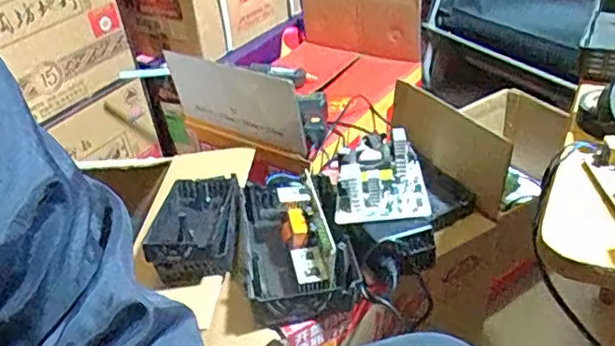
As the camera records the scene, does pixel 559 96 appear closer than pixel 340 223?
No

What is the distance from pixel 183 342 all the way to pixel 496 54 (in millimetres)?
1010

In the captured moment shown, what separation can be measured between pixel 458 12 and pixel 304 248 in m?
0.76

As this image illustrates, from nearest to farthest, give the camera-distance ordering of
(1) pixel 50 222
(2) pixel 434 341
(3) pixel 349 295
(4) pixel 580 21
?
(1) pixel 50 222, (2) pixel 434 341, (3) pixel 349 295, (4) pixel 580 21

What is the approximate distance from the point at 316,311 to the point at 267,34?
67.2cm

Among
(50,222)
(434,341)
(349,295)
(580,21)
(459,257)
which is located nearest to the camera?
(50,222)

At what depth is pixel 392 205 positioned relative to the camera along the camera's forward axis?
69.6cm

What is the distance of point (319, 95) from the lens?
1004 millimetres

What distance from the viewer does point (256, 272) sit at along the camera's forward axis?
669 millimetres

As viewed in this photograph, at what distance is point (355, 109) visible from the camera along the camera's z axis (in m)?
1.05

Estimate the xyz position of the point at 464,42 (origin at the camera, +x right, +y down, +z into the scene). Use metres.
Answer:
(0.324, -0.270, 1.223)

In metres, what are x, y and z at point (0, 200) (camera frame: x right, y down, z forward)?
(-0.122, 0.011, 0.235)

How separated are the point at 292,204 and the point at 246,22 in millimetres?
544

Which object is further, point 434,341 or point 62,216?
point 434,341

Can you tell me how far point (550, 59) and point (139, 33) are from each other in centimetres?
77.5

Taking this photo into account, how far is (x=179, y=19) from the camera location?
3.392 feet

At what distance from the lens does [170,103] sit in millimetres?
1140

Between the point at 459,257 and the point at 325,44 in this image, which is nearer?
the point at 459,257

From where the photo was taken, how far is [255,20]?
1.15 meters

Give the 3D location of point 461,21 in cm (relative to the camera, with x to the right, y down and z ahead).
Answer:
(32.1, -31.7, 123.3)

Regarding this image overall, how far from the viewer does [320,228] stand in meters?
0.67

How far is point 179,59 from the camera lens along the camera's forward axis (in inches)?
37.02

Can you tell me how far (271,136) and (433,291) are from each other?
36.1 cm
